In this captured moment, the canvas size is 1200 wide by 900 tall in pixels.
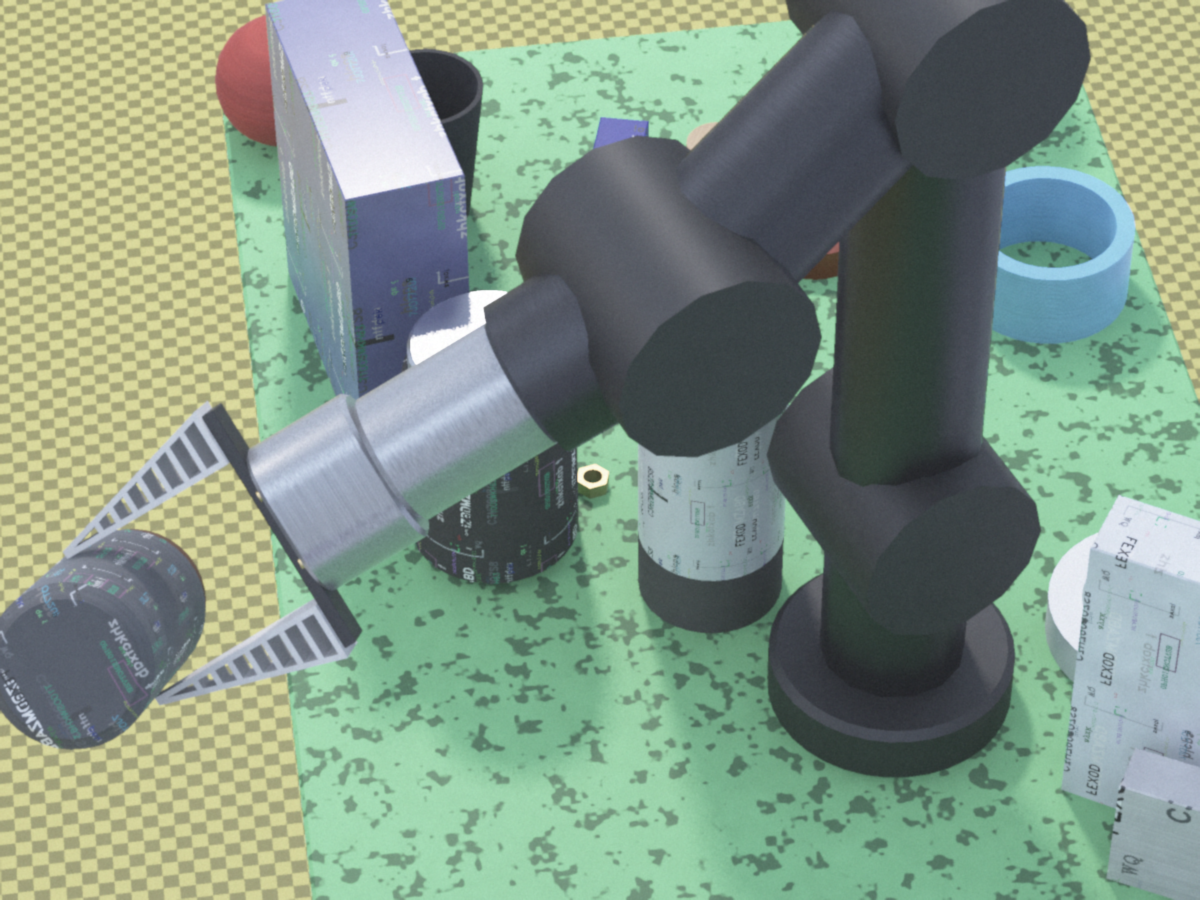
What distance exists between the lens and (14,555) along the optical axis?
3024 mm

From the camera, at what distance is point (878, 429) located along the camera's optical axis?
1788mm

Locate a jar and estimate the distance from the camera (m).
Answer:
[99, 639], 1.600 m

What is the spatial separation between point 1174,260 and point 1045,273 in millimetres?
1169

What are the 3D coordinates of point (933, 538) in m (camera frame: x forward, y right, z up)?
(1.811, 0.157, -0.042)

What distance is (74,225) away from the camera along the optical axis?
3.30 metres

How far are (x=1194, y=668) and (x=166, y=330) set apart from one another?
1.55 m

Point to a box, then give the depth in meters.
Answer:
(362, 185), 1.950 meters

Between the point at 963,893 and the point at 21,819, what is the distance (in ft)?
3.73

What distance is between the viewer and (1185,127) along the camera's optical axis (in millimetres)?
3383

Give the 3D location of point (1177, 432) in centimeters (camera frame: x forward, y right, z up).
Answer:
(209.6, 31.5, 1.0)

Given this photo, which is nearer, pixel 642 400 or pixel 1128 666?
pixel 642 400

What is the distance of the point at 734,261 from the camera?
1.59 m

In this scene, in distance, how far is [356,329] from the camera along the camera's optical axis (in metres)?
2.00

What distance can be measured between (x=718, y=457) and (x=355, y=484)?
31.2 cm

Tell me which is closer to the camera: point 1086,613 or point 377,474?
point 377,474

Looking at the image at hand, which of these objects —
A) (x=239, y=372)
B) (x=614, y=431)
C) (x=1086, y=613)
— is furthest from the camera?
(x=239, y=372)

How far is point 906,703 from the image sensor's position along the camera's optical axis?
1.91 meters

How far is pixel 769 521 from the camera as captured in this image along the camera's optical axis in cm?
195.3
